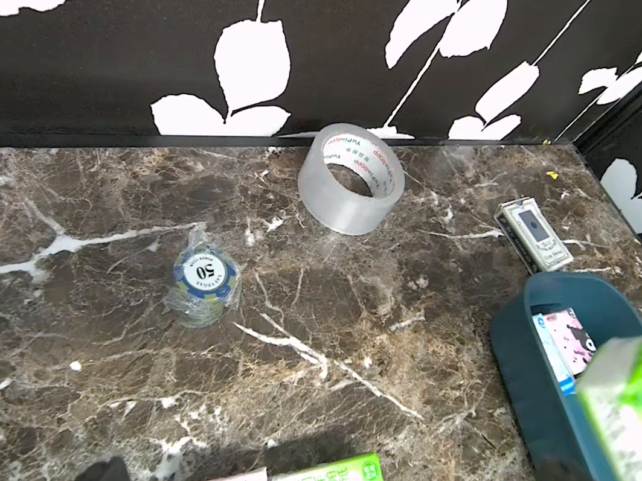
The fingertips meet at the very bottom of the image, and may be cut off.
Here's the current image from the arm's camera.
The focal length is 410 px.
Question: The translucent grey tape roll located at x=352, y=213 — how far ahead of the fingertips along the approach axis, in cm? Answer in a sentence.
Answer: Depth-wise, along the approach, the translucent grey tape roll located at x=352, y=213 lies in front of the fingers by 29.4 centimeters.

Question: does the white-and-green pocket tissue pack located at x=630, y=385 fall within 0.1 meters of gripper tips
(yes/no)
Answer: No.

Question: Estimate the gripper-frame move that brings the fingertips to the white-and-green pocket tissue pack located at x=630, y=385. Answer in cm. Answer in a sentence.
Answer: The fingertips will meet the white-and-green pocket tissue pack located at x=630, y=385 after a gripper-frame move of 14.2 centimeters to the right, 5.8 centimeters down and 8.7 centimeters forward.

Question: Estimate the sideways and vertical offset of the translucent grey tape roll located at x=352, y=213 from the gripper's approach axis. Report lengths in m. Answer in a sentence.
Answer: To center the translucent grey tape roll located at x=352, y=213 on the tool axis, the gripper moves 0.011 meters to the right and 0.056 meters down.

